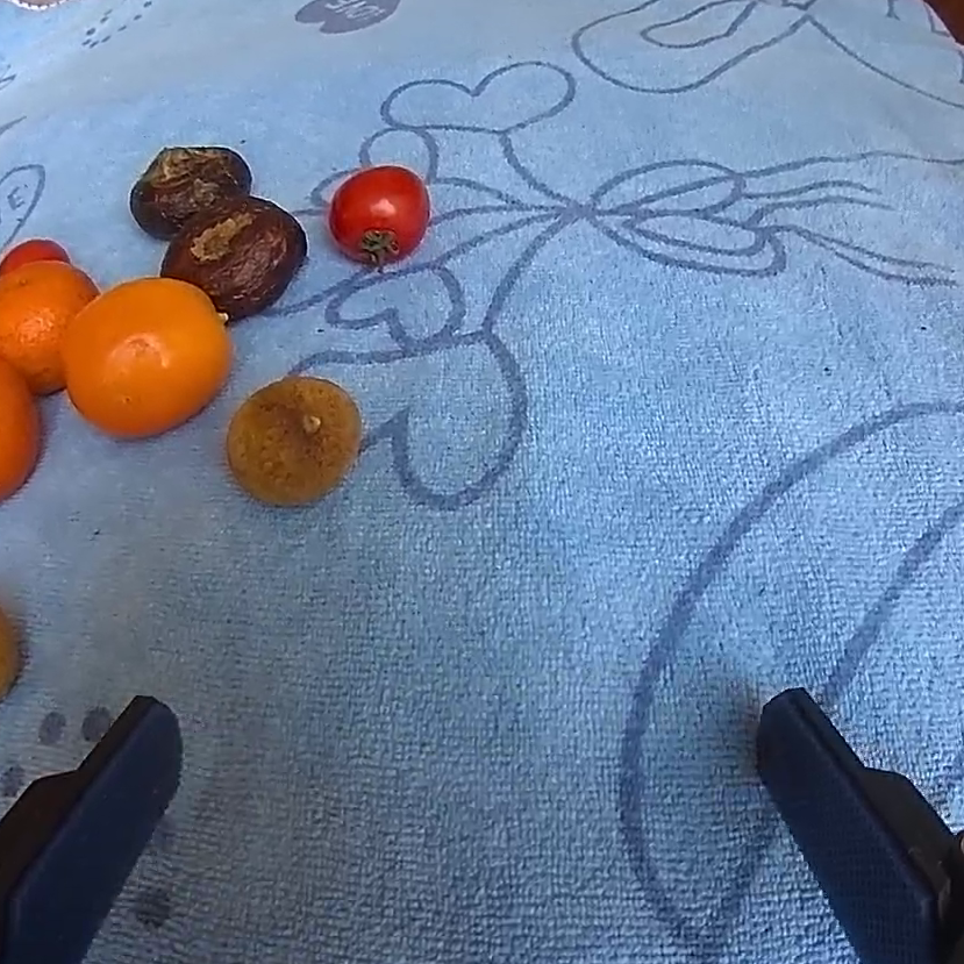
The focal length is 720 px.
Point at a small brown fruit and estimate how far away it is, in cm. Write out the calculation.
Position in the image: (295, 434)
Edge pixels: (227, 440), (359, 440)
Apparent span = 359 - 227 = 132 px
Physical span ≈ 2.6 cm
Depth = focal length · physical span / apparent span = 720 · 2.6 / 132 = 14.2 cm
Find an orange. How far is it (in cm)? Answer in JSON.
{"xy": [147, 355], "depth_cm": 14.5}
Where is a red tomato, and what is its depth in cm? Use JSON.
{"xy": [379, 208], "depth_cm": 17.8}
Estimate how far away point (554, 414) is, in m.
0.153
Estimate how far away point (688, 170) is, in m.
0.210
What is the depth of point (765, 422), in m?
0.148
